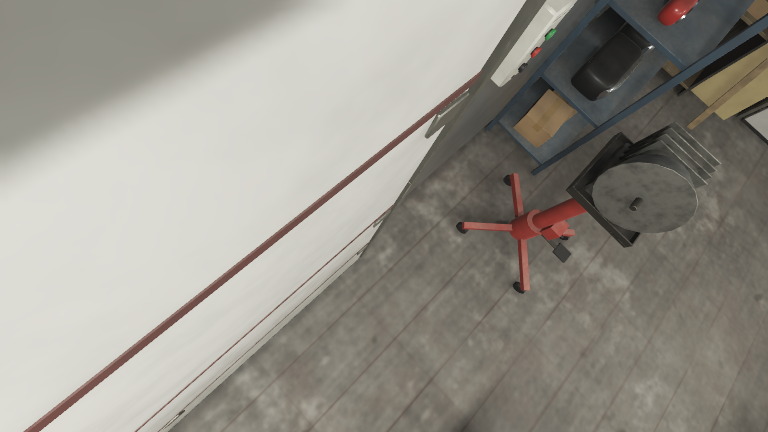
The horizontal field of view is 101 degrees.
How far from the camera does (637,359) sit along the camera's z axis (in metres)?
2.048

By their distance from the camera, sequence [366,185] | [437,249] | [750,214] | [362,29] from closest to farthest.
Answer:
[362,29], [366,185], [437,249], [750,214]

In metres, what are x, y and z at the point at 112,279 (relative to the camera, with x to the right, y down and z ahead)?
(-0.135, 0.031, 0.159)

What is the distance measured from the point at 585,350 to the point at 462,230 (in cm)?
106.8

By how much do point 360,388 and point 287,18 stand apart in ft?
6.237

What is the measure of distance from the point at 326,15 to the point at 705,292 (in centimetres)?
321.4

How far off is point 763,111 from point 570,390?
2.922 metres

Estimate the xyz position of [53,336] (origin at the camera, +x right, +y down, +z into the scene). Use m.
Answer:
(-0.165, 0.060, 0.160)

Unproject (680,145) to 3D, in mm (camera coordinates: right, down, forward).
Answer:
(1055, -251, 1141)

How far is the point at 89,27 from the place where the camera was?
2.84 inches

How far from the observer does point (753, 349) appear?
2216 mm

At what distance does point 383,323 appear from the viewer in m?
1.839

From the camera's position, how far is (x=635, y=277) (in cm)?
221.1

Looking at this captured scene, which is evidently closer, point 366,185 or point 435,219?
point 366,185

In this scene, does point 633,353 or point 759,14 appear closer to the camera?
point 633,353

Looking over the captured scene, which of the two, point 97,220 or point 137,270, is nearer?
point 97,220

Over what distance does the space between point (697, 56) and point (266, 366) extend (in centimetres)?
243.6

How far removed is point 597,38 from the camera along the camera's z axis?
1.925 m

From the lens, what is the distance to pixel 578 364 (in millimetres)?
1972

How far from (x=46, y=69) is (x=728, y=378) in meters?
3.314

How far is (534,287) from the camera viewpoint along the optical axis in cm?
206.1

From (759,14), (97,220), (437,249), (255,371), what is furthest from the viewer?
(759,14)

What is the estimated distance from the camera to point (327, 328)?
1.781m
